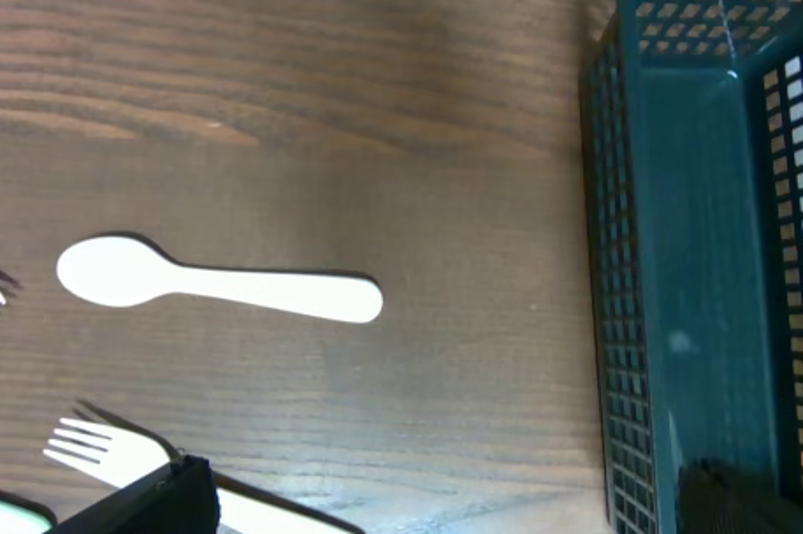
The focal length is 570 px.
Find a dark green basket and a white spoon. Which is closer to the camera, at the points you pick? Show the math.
Dark green basket: at (763, 350), depth ≈ 32.2 cm
White spoon: at (115, 271), depth ≈ 28.4 cm
Compare the depths: 28.4 < 32.2
Closer to the camera: white spoon
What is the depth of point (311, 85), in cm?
30.6
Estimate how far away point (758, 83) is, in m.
0.324
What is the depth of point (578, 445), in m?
0.309
